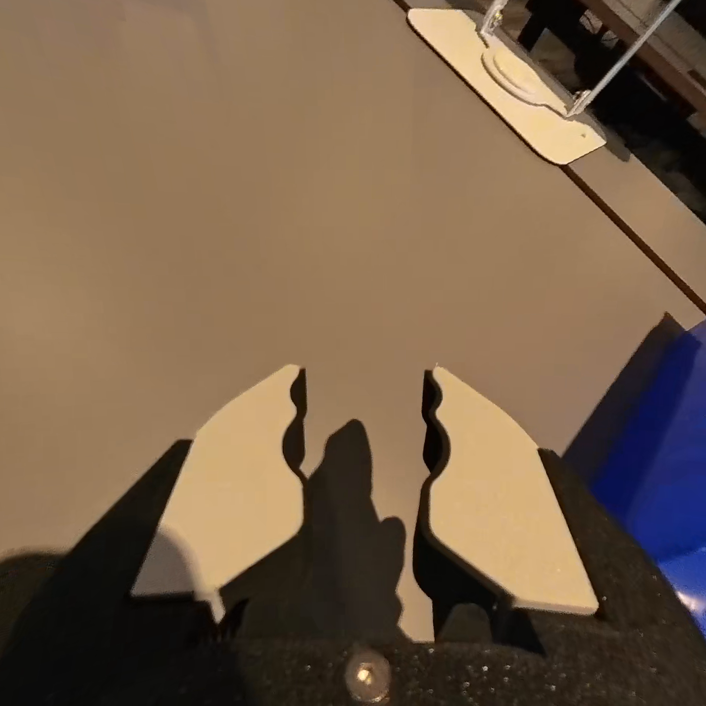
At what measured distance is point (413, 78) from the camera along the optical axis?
38.5 cm

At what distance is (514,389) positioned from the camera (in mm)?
235

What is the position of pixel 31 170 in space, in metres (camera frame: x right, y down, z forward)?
(-0.146, -0.082, 0.197)

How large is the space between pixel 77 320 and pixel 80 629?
0.14 meters

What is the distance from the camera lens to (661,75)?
1.25 meters

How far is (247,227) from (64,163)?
3.40 inches

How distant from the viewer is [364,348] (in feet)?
0.69

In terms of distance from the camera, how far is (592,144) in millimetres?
458

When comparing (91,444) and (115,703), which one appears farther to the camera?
(91,444)

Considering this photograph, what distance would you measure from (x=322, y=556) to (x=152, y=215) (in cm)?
18.0

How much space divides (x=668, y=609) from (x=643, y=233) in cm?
45.6

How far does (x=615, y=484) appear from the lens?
0.636 ft

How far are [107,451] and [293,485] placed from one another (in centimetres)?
10.5

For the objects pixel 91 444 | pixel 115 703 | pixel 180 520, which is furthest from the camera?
pixel 91 444

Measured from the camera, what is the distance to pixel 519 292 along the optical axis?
11.17 inches

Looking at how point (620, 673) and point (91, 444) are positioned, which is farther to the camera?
point (91, 444)

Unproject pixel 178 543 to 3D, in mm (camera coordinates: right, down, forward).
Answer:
(-30, 33, 66)

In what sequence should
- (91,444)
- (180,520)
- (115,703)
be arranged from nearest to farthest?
(115,703), (180,520), (91,444)

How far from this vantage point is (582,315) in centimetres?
29.9

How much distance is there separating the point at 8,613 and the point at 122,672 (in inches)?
4.10

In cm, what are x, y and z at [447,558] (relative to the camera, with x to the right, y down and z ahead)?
(1.6, 3.5, 6.4)

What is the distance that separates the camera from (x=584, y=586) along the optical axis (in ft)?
0.19
